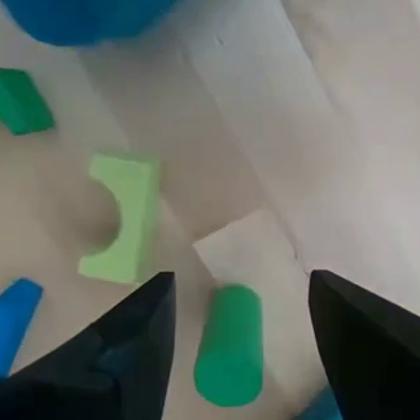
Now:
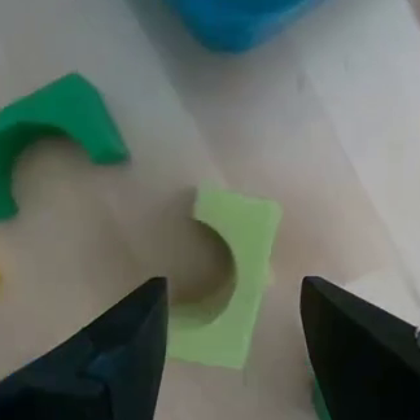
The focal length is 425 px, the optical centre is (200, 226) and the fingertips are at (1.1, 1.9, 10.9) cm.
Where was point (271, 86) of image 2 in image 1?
[158, 64]
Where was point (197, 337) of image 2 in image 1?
[96, 261]
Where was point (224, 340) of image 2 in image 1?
[116, 263]
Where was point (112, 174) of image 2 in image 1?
[43, 137]
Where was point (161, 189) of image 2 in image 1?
[80, 149]
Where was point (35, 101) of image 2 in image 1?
out of view
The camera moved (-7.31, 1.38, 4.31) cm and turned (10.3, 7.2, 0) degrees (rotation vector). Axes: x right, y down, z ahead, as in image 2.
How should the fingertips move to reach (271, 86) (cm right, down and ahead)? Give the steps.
Match in image 1: (158, 64)
Lens distortion: small
Corrected for the turn = (158, 64) rotated by (-10.3, -7.2, 0) degrees = (106, 145)
Parallax in x = 106 - 271 = -165 px
Pixels from centre = 106 - 200 = -94 px
Depth = (focal length · move right - pixels from centre · move ahead) / parallax = (425 · (-7.31) - (-94) · 4.31) / (-165) = (-3106.75 - (-405.14)) / (-165) = -2701.61 / (-165) = 16.4 cm
Right of the camera = (x - centre x) · depth / focal length = (271 - 200) · 16.4 / 425 = 2.7 cm
Down from the camera = (y - centre y) · depth / focal length = (86 - 226) · 16.4 / 425 = -5.4 cm
From the fingertips = (right, down, depth) - fingertips = (2.7, -5.4, 16.4) - (1.1, 1.9, 10.9) = (1.6, -7.3, 5.5) cm
Between the fingers? no
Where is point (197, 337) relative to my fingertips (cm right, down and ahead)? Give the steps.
Match in image 1: (96, 261)
Lens distortion: small
Corrected for the turn = (96, 261) rotated by (-10.3, -7.2, 0) degrees = (33, 343)
Parallax in x = 33 - 197 = -164 px
Pixels from centre = 33 - 200 = -167 px
Depth = (focal length · move right - pixels from centre · move ahead) / parallax = (425 · (-7.31) - (-167) · 4.31) / (-164) = (-3106.75 - (-719.77)) / (-164) = -2386.98 / (-164) = 14.6 cm
Right of the camera = (x - centre x) · depth / focal length = (197 - 200) · 14.6 / 425 = -0.1 cm
Down from the camera = (y - centre y) · depth / focal length = (337 - 226) · 14.6 / 425 = 3.8 cm
From the fingertips = (right, down, depth) - fingertips = (-0.1, 3.8, 14.6) - (1.1, 1.9, 10.9) = (-1.2, 1.9, 3.7) cm
Between the fingers? no
